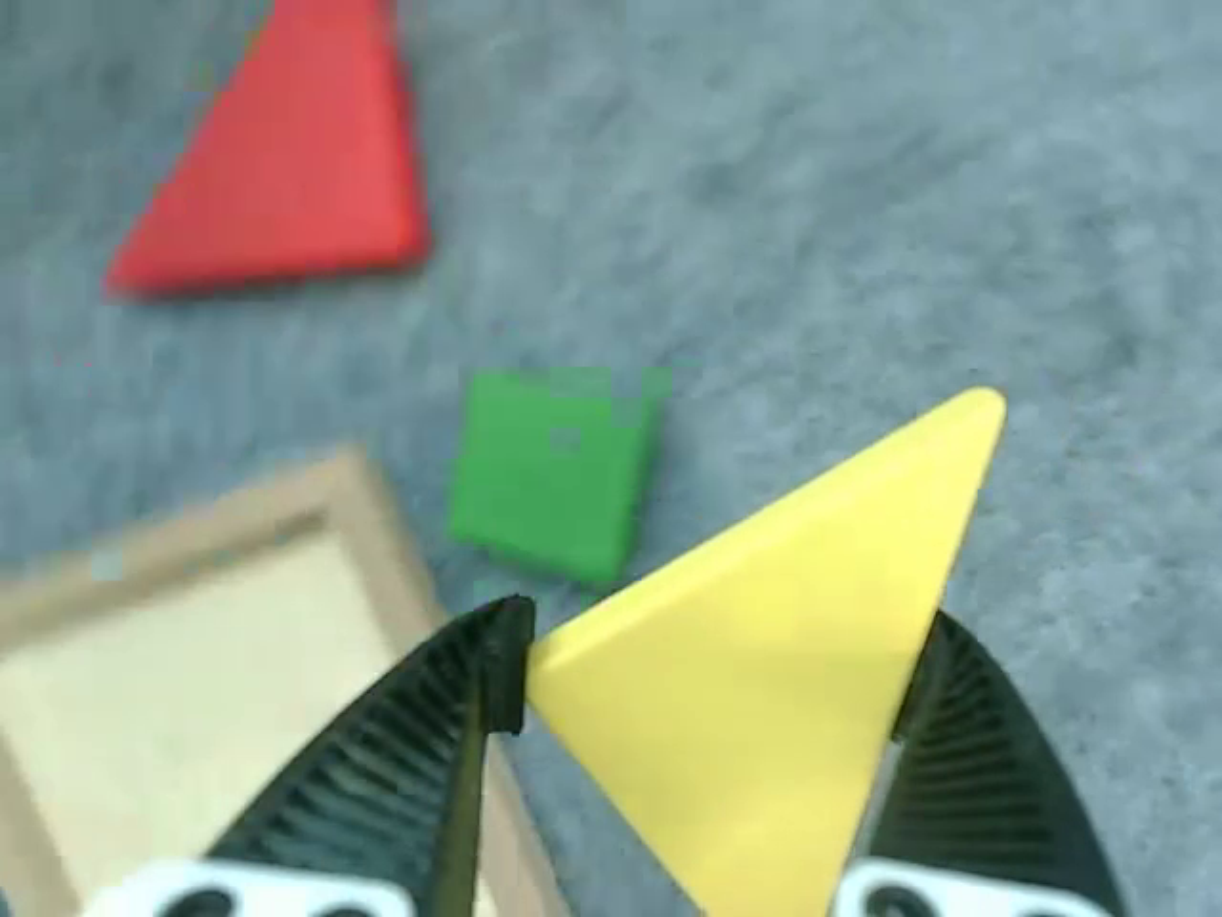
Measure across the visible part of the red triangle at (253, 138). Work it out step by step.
Actual size ≈ 4.1 cm
Endpoints: (244, 60), (270, 278)
Apparent size = sqrt((270 - 244)^2 + (278 - 60)^2) = 220 px
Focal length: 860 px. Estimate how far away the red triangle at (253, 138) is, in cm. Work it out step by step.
Depth = focal length * actual size / apparent size = 860 * 4.1 / 220 = 16.0 cm
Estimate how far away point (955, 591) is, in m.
0.16
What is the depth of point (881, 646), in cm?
11.0
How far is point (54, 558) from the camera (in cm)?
19.5
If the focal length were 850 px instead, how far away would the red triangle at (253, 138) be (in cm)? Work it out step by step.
Depth = focal length * actual size / apparent size = 850 * 4.1 / 220 = 15.8 cm
